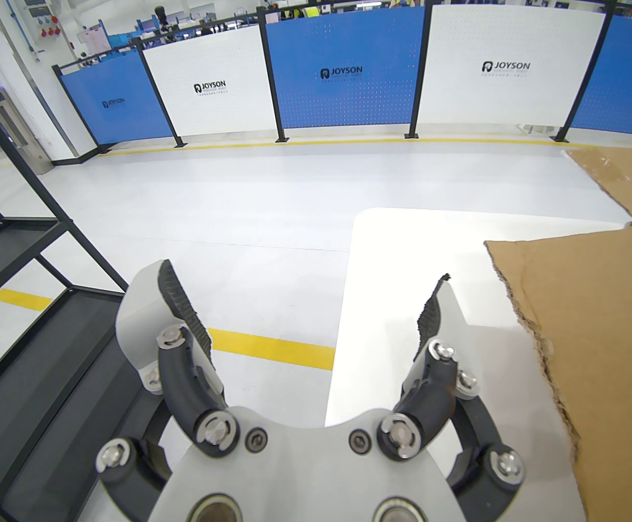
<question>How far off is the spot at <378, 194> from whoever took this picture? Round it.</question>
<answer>I'd say 187 cm.</answer>
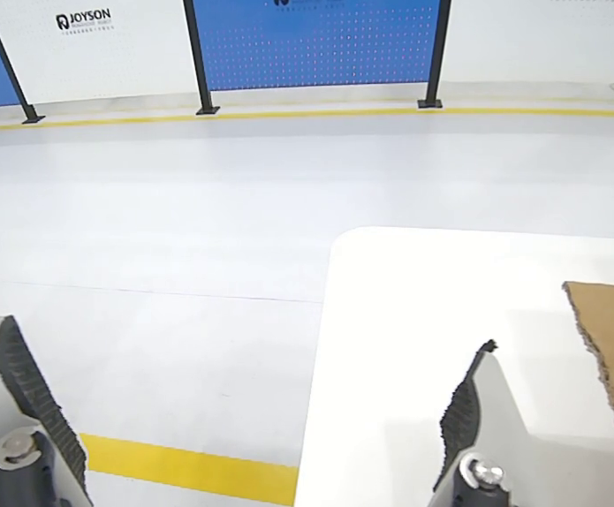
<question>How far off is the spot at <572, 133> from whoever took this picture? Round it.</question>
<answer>I'd say 238 cm.</answer>
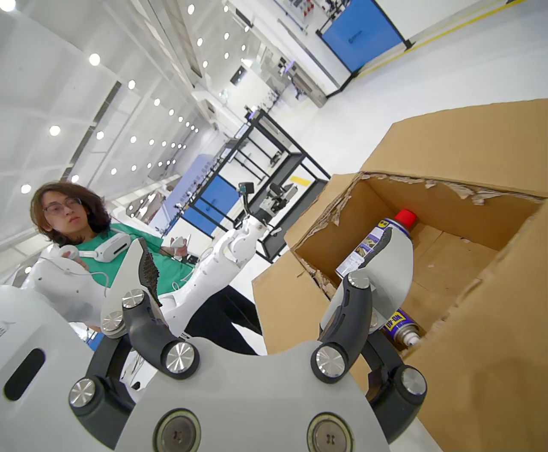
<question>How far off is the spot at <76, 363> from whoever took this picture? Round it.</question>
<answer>I'd say 29 cm.</answer>
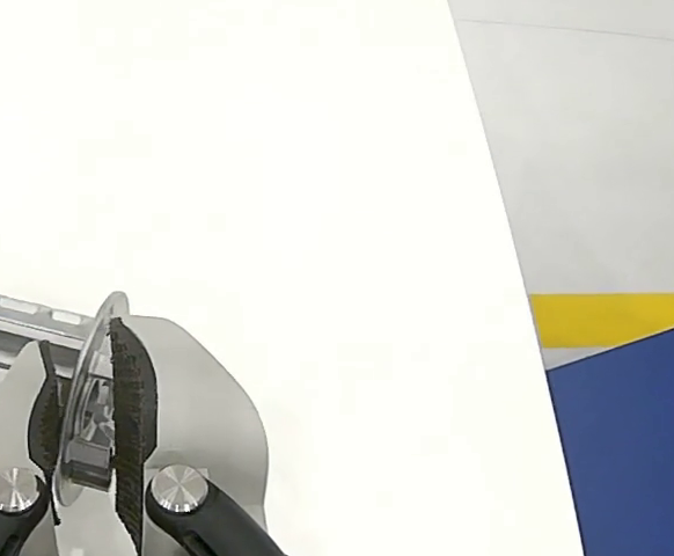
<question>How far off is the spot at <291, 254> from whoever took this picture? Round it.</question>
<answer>I'd say 21 cm.</answer>
